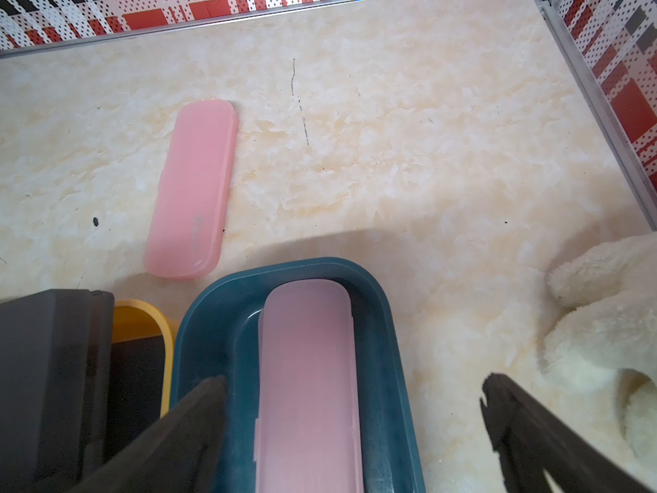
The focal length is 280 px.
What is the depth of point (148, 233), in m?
0.325
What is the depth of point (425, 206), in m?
0.313
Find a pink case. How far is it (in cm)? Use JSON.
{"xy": [189, 218], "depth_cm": 31.0}
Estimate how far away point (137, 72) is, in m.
0.424
